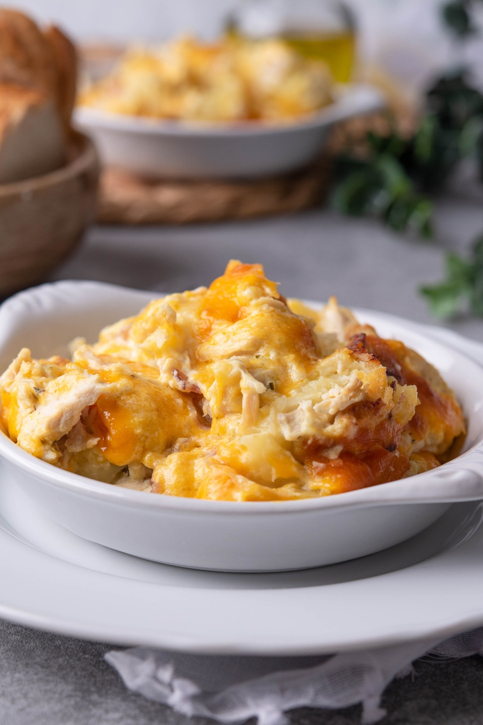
- In this picture, how far from the camera is the white ceramic bowl at x=217, y=140? Round it.
- Around 32 inches.
- Tell me how far into the scene the woven wicker tray at x=208, y=195 sits, measured from the camera. Round it.
- Around 34 inches.
